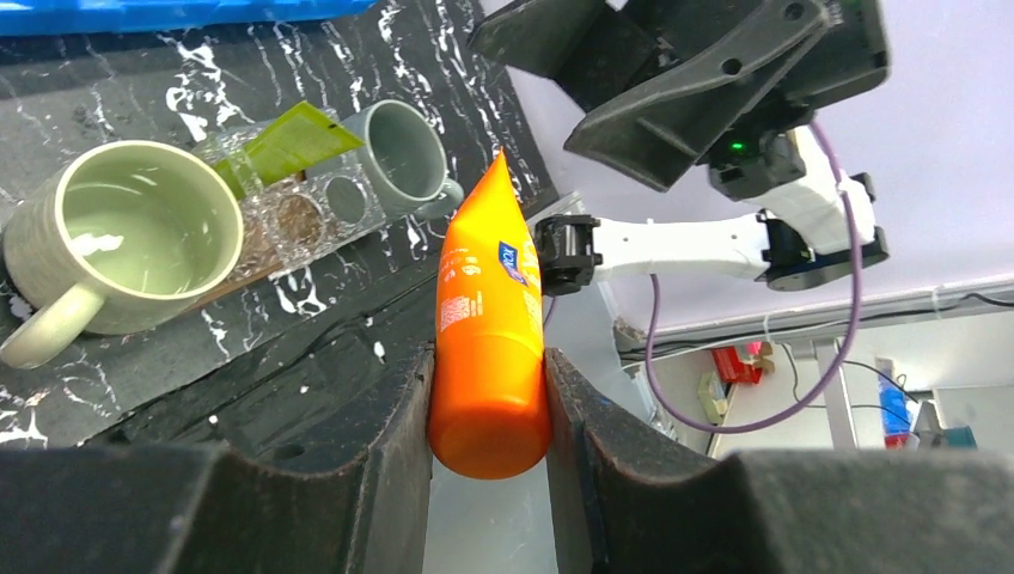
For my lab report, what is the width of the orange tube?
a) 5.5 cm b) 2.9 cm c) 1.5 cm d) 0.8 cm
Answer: b
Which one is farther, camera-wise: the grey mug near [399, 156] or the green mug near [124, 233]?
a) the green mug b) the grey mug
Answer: b
